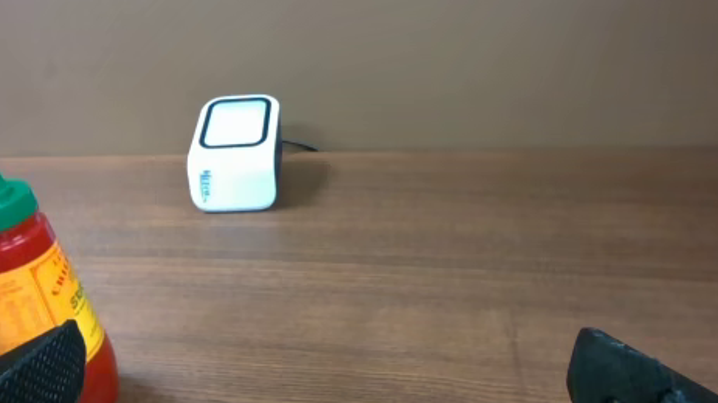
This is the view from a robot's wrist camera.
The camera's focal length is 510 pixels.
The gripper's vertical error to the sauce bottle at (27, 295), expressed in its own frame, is 99 mm down.
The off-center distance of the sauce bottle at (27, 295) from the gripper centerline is 159 mm left.
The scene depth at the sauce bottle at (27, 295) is 262 mm.
